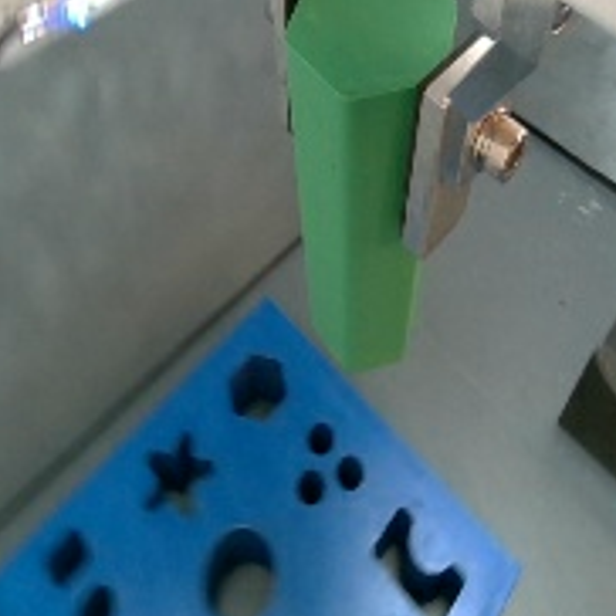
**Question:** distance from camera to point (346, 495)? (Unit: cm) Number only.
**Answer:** 34.3

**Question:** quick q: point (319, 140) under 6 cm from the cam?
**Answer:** No

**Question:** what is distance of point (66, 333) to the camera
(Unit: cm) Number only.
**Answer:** 40.5

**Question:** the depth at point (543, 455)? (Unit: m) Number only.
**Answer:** 0.405

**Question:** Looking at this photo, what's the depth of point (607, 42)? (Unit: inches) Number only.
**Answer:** 21.0

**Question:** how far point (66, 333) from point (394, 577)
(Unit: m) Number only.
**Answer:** 0.272

